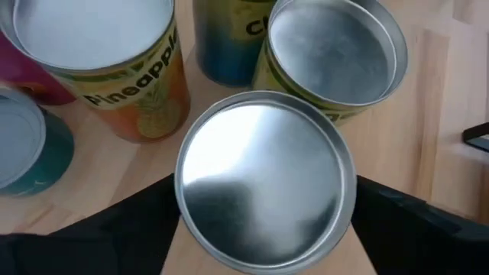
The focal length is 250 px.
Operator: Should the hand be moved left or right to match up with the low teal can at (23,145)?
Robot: Should be left.
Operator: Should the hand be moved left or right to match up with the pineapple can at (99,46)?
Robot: Should be left.
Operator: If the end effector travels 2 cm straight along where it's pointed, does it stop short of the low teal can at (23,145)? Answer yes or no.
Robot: yes
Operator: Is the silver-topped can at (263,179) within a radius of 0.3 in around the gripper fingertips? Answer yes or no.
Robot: no
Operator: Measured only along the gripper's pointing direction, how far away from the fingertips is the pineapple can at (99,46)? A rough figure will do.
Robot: I'd say 1 cm.
